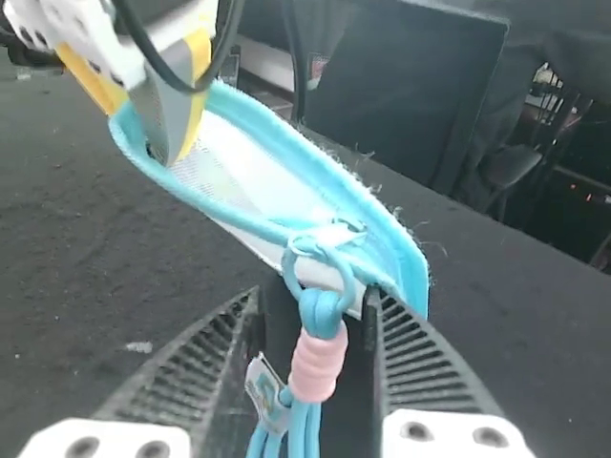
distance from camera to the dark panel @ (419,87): 68.2 cm
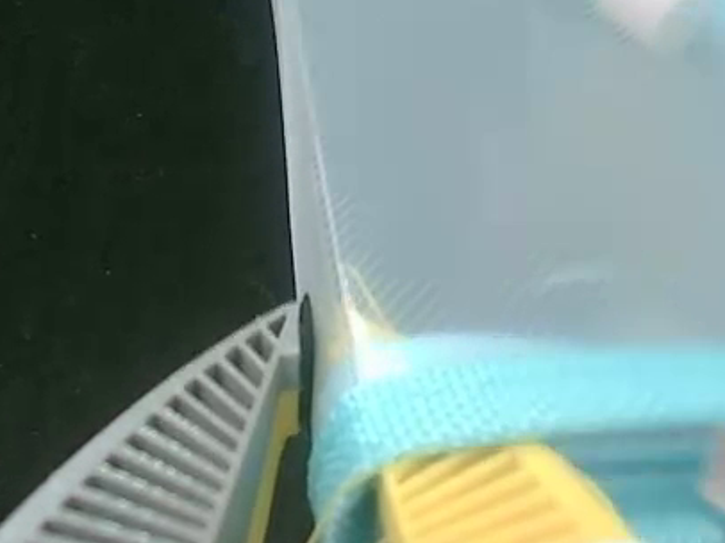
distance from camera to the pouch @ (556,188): 18.7 cm
